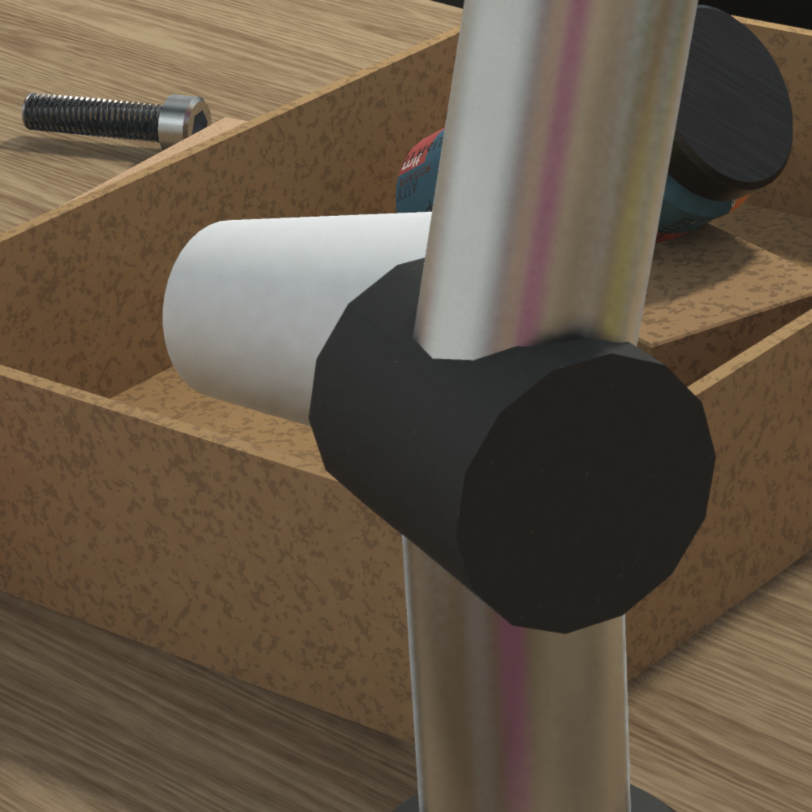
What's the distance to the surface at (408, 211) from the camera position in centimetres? I'd estimate 110.9 centimetres.
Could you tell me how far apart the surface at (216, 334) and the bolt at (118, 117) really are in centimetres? Approximately 39.3 centimetres.
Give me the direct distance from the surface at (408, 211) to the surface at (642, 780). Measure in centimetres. Roughly 30.1 centimetres in a straight line.
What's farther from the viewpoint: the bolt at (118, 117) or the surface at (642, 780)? It's the bolt at (118, 117).
